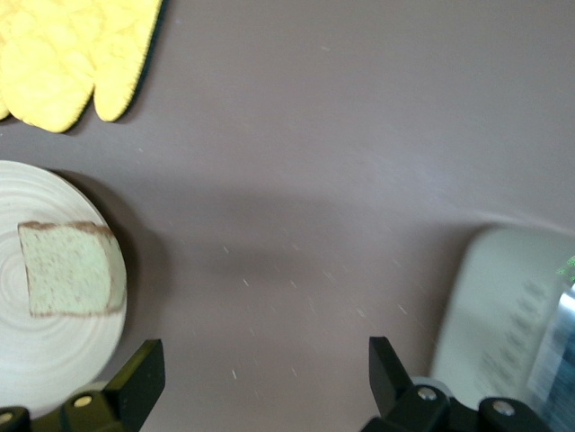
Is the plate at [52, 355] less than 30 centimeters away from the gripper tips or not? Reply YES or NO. NO
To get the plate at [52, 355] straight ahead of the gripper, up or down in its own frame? Down
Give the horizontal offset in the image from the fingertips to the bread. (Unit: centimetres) Left by 23.1 centimeters
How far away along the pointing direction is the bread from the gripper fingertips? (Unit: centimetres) Roughly 22.7 centimeters
